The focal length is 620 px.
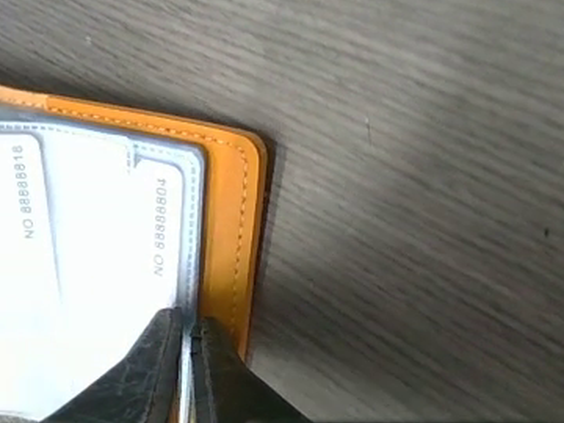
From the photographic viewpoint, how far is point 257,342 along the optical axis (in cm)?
14.5

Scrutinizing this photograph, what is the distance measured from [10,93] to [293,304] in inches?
3.52

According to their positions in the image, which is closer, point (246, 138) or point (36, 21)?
point (246, 138)

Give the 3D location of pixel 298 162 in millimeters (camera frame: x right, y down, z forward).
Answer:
(3, -10, 128)

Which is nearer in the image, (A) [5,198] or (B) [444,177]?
(B) [444,177]

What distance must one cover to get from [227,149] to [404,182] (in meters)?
0.037

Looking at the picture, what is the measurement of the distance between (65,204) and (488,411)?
0.103 meters

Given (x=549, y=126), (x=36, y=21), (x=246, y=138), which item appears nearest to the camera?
(x=549, y=126)

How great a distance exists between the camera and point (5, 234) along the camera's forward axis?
5.85 inches

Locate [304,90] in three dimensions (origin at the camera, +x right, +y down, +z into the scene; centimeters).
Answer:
(0.4, -2.4, 12.4)

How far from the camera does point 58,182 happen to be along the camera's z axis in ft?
0.471

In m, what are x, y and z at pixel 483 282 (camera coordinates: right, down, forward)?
(0.035, 0.013, 0.114)

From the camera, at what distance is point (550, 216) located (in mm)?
106

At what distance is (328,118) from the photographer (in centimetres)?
12.3

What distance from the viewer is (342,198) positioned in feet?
0.409

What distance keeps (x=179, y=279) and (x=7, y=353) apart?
0.062 m

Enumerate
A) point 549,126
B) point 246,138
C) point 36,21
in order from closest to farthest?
1. point 549,126
2. point 246,138
3. point 36,21

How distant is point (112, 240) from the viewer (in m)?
0.145

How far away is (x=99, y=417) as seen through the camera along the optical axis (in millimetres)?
79

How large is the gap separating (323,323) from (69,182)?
6.8cm

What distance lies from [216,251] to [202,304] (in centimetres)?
1.5

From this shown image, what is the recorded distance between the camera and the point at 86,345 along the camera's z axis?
159 mm
